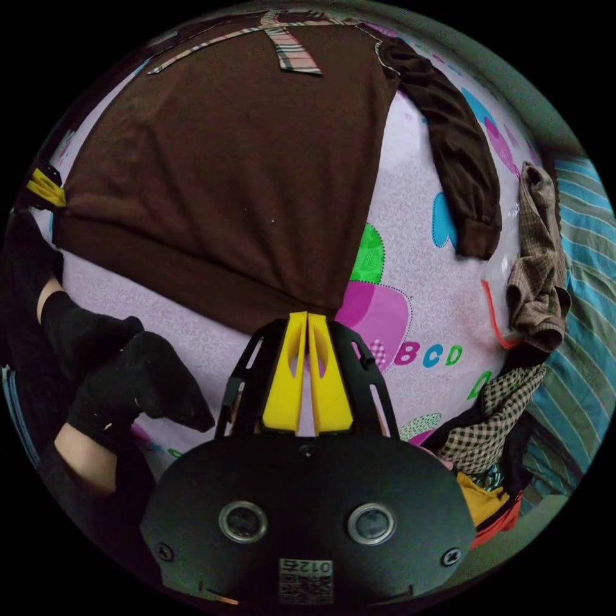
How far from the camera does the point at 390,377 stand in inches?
8.97

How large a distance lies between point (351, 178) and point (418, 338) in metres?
0.21

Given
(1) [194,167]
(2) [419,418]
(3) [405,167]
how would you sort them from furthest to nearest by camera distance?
1. (2) [419,418]
2. (3) [405,167]
3. (1) [194,167]

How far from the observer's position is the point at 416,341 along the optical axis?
0.706 ft

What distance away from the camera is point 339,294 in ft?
0.56

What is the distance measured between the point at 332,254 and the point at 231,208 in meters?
0.10

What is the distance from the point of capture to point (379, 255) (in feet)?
0.56

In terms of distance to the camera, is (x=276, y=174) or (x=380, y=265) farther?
(x=380, y=265)

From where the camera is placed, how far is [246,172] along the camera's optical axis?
0.13 metres

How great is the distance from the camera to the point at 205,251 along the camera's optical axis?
14.6 centimetres

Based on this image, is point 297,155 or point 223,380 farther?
point 223,380

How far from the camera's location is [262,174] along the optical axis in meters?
0.13

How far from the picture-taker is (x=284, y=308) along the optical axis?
6.87 inches

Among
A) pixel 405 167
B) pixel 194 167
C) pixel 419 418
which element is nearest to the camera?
pixel 194 167

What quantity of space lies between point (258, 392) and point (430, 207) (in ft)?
0.80

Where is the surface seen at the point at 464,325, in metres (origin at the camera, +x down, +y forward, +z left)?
(0.020, 0.225, -0.250)

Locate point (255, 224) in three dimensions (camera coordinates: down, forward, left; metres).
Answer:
(-0.078, 0.145, 0.047)

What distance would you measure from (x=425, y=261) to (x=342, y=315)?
0.389ft

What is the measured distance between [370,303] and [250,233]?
0.455 feet

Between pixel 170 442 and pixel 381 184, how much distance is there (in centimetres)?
53.1

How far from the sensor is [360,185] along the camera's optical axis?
14.2 centimetres

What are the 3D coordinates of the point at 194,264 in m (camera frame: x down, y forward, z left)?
(-0.047, 0.150, 0.111)
